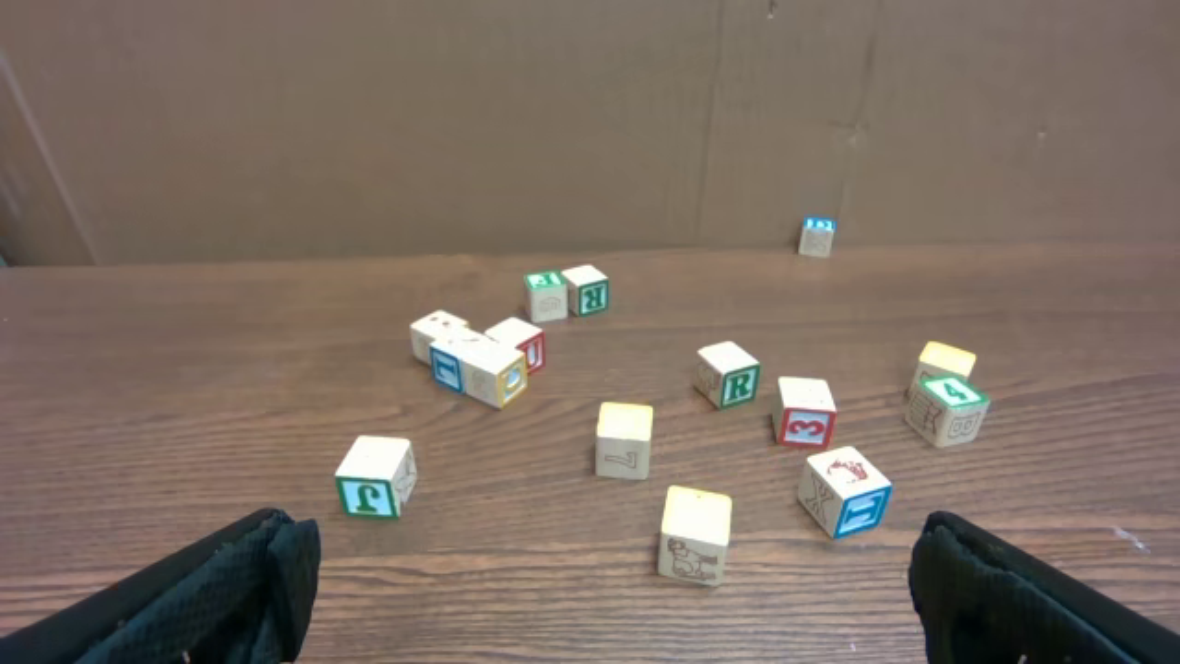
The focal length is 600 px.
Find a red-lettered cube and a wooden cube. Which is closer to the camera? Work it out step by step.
Red-lettered cube: pixel (513, 332), depth ~ 41.9 cm
Wooden cube: pixel (378, 469), depth ~ 30.3 cm
Depths: 30.3 < 41.9
Answer: wooden cube
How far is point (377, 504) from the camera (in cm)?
30.8
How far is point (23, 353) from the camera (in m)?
0.453
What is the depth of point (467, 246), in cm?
63.5
